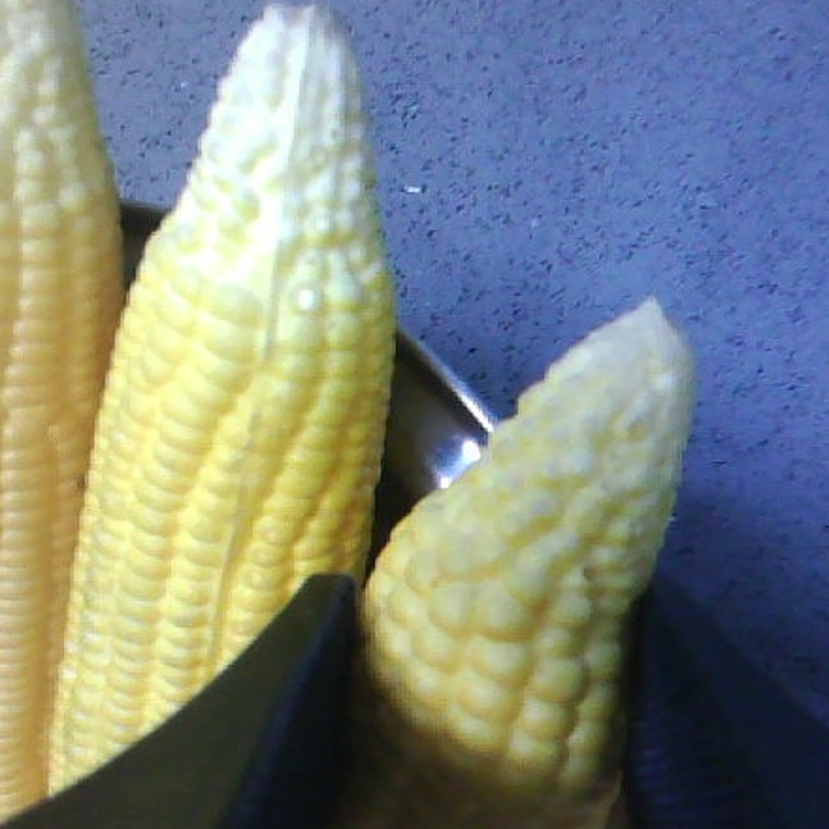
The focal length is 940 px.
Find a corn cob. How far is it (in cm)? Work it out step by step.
Position in the image: (240, 432)
Endpoints: (107, 386), (383, 430)
Apparent span = sqrt((383 - 107)^2 + (430 - 386)^2) = 279 px
Physical span ≈ 3.9 cm
Distance from the camera = focal length * physical span / apparent span = 940 * 3.9 / 279 = 13.1 cm
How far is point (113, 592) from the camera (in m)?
0.141
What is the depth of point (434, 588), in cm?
10.5
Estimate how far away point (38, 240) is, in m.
0.136
